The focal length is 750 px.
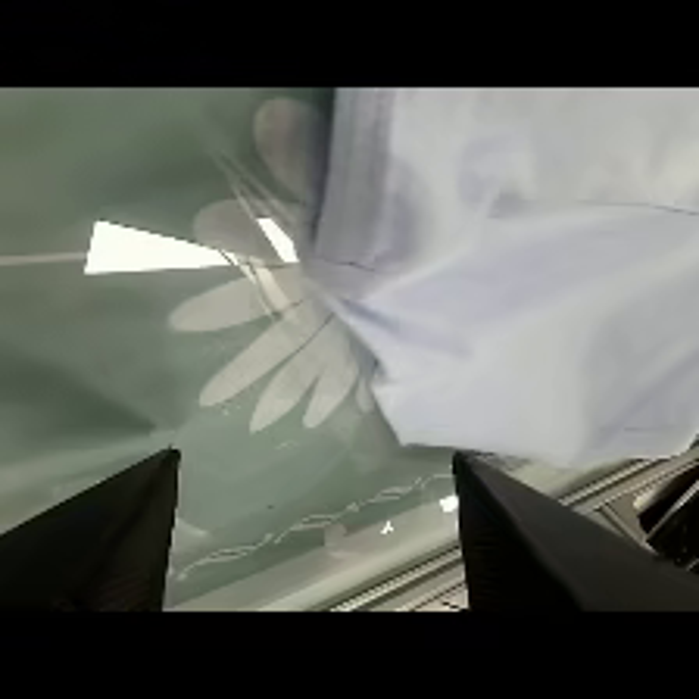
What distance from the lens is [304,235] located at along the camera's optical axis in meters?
0.160

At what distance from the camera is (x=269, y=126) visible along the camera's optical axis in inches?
5.40

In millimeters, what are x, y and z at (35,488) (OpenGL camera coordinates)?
(-62, -27, -162)

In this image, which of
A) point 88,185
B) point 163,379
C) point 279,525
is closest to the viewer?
point 88,185

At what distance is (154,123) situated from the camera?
124 millimetres

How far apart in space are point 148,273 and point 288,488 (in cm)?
10.3

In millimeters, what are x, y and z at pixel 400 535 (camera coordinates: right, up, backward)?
(31, -71, -309)

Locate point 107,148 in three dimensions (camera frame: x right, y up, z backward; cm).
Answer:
(-3.5, 3.5, -12.1)

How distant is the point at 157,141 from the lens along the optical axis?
0.126 metres

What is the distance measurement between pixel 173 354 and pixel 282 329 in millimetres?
28

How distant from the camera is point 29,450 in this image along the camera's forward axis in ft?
0.504

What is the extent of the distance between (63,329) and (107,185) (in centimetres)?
3.0

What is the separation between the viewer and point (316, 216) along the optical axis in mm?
159

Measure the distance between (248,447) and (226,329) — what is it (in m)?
0.045

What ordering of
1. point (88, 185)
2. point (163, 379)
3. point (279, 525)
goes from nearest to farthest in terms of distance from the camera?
point (88, 185), point (163, 379), point (279, 525)

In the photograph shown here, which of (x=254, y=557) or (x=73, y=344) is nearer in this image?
(x=73, y=344)

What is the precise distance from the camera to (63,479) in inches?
6.51

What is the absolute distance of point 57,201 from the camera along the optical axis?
0.122 meters

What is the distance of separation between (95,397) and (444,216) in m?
0.090

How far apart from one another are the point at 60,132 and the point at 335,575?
0.219m

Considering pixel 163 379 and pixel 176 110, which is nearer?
pixel 176 110

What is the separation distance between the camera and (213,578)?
0.233m

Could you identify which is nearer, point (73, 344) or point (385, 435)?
point (73, 344)
